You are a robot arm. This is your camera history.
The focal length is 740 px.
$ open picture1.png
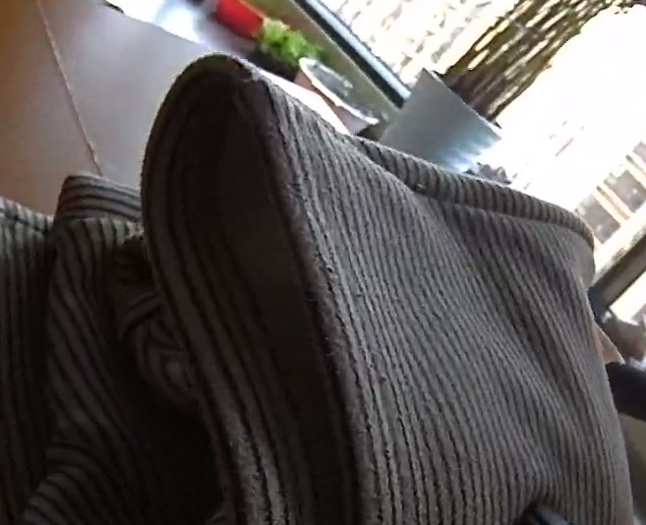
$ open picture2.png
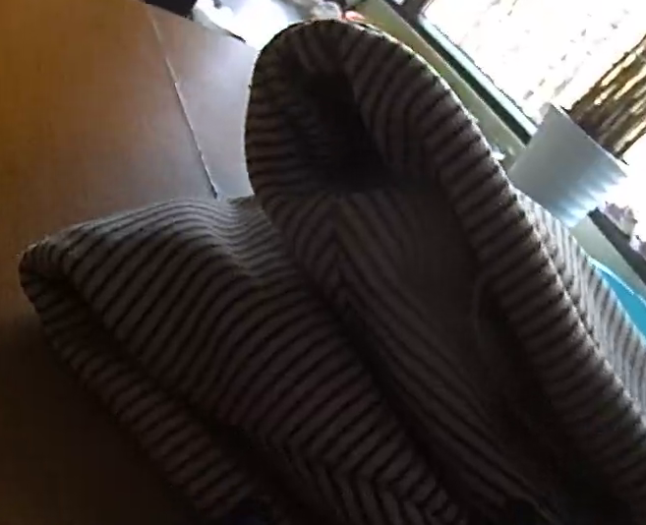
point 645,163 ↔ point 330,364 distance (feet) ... 7.6
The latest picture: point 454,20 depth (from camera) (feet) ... 9.8
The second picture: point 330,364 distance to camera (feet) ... 0.5
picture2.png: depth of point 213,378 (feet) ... 0.5
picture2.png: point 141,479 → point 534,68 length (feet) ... 9.1
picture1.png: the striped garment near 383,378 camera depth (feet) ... 0.4
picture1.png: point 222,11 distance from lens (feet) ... 9.1
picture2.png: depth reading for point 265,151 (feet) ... 0.5
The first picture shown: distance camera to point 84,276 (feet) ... 0.5
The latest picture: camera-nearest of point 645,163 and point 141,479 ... point 141,479
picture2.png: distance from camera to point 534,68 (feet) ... 8.8
